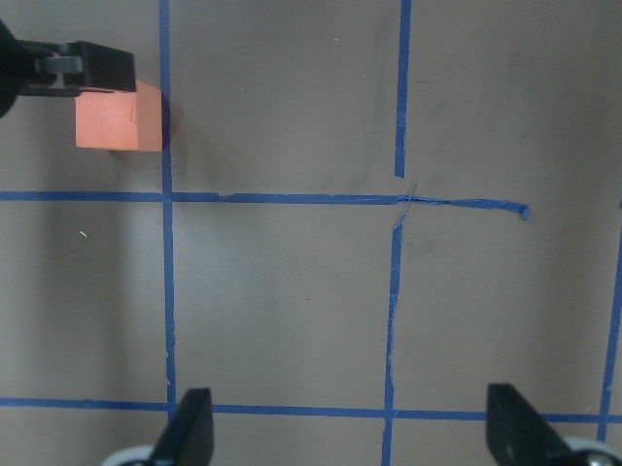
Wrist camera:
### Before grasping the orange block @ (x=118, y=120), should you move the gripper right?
No.

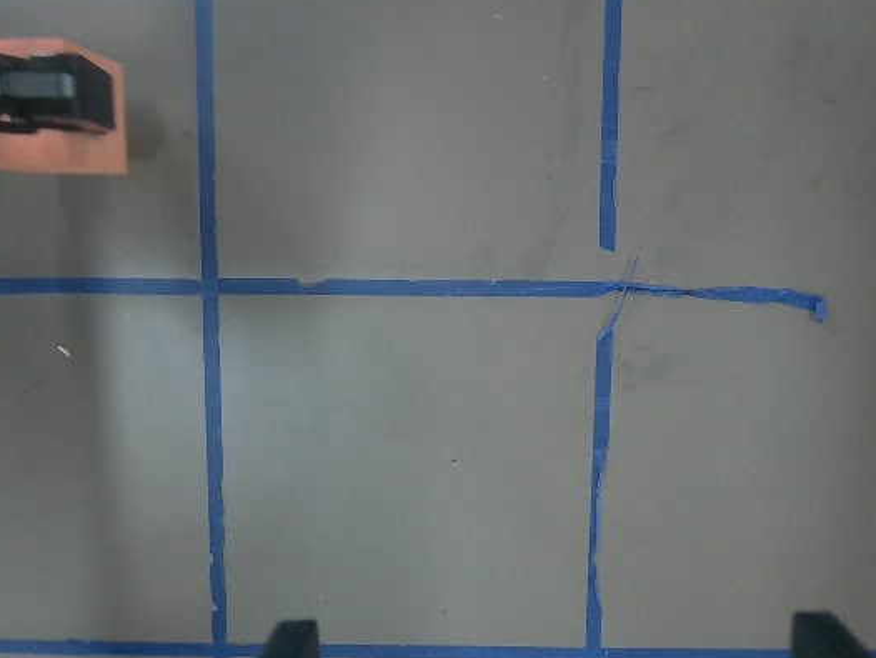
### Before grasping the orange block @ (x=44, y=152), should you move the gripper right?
No.

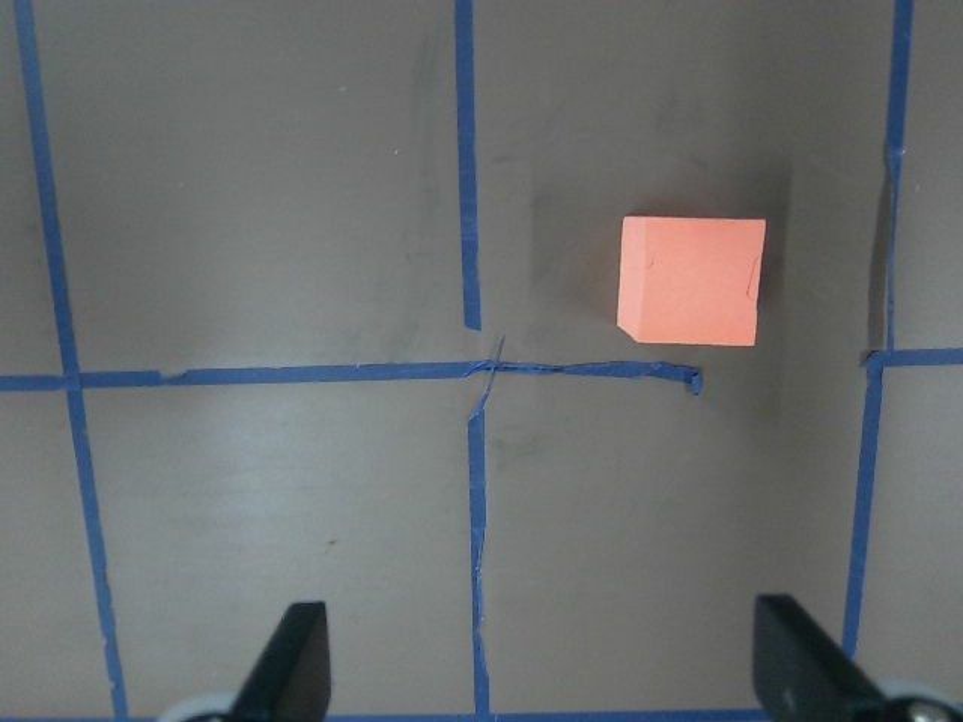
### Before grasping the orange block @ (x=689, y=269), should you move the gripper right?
Yes.

